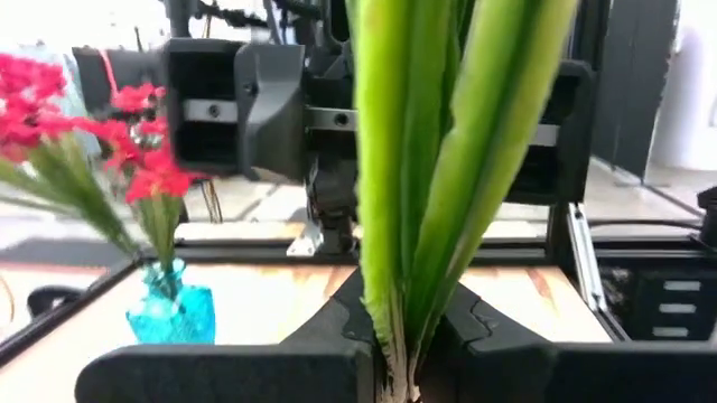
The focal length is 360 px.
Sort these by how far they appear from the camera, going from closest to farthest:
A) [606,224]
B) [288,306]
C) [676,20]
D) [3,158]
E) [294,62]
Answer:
[294,62], [3,158], [288,306], [606,224], [676,20]

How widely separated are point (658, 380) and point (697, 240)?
0.74 metres

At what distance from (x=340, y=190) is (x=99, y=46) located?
456.8 cm

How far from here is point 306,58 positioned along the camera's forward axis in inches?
6.08

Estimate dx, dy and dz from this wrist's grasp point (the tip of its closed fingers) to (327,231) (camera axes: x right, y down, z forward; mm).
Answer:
(-68, 26, 509)

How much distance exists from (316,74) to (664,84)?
4075 millimetres

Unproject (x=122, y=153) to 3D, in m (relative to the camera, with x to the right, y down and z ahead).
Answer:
(-0.204, -0.043, 0.306)

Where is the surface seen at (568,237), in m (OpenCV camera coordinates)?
(0.307, 0.049, 0.534)

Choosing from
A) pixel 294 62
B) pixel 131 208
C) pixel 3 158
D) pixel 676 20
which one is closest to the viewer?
pixel 294 62

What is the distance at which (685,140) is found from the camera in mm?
3219

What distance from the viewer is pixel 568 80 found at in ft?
0.48

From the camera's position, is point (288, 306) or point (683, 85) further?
point (683, 85)

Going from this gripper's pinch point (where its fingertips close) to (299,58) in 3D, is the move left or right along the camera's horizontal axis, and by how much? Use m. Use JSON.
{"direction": "left", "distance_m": 0.035}

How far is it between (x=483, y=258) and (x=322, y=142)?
1.558ft

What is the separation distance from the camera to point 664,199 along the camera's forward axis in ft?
9.49

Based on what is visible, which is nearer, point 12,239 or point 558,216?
point 558,216

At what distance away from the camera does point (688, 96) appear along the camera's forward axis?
10.318ft

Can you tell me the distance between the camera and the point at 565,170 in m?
0.15

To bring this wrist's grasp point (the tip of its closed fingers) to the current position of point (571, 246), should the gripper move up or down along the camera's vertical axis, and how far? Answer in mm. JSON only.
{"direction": "down", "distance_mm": 42}

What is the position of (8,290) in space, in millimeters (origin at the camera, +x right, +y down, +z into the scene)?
(-2255, 548, 2294)

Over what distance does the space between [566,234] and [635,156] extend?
12.249 ft

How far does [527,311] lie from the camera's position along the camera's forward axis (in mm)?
470

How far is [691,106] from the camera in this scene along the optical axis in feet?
10.28

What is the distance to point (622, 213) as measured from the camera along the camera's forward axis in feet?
8.96

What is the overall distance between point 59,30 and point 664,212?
5881 mm

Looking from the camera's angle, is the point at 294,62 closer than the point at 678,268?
Yes

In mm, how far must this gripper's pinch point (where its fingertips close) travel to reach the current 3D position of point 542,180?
93
